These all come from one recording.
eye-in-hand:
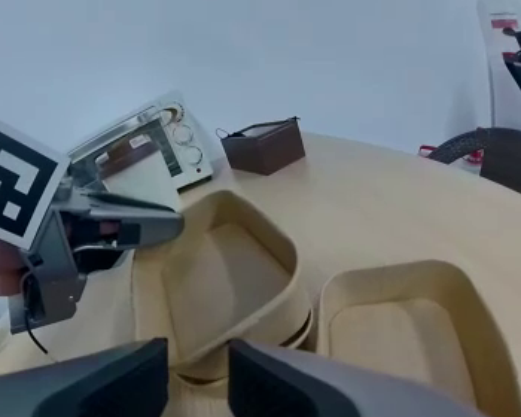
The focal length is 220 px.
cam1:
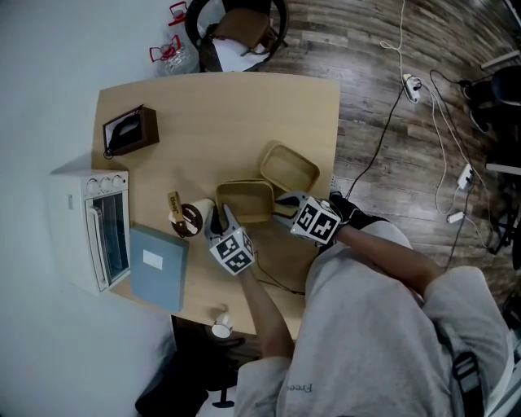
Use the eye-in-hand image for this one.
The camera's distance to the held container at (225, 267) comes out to 20 cm.
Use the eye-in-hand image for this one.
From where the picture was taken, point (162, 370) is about 8 cm away.
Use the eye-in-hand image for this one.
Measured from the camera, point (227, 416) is 13 cm away.
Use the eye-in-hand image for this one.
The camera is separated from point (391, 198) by 33 cm.
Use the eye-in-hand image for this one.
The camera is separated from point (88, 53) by 58 cm.
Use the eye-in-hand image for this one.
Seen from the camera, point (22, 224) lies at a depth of 8 cm.
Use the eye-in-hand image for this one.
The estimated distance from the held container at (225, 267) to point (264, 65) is 87 cm.
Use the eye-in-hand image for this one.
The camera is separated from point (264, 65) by 82 cm.
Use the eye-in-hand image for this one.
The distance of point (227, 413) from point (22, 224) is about 20 cm.
